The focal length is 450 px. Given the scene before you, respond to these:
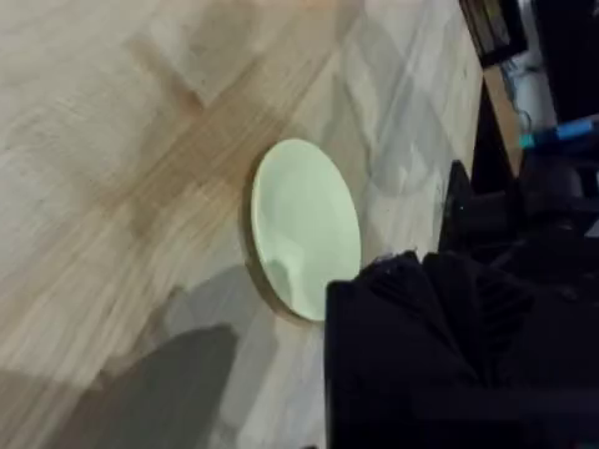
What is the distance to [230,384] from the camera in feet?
0.71

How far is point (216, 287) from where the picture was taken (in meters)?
0.22

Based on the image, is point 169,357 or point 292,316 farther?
point 292,316

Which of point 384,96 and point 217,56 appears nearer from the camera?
point 217,56

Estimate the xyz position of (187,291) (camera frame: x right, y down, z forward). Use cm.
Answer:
(-5.0, 3.0, 20.6)

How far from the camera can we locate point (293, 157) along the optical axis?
0.940 feet

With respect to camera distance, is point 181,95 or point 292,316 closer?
point 181,95

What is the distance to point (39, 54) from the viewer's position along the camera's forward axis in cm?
17.3

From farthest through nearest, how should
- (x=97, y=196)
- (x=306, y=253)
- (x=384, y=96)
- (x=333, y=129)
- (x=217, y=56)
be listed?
(x=384, y=96) > (x=333, y=129) > (x=306, y=253) > (x=217, y=56) > (x=97, y=196)

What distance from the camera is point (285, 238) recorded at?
0.27 metres

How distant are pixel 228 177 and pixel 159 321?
0.09 metres

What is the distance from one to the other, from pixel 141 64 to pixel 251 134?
74mm

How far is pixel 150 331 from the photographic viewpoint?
187 millimetres

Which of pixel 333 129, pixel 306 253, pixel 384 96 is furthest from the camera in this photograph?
pixel 384 96

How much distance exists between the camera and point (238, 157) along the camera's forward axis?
0.25m

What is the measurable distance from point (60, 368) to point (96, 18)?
0.467 ft

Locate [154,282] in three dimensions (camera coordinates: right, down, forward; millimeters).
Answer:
(-61, 24, 193)

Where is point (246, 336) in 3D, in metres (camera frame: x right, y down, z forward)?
(-0.027, 0.057, 0.231)

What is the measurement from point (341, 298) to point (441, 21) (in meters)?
0.68

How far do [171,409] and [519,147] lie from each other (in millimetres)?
2307

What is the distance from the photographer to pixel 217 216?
231mm

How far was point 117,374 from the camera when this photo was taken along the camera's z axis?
17.2 centimetres
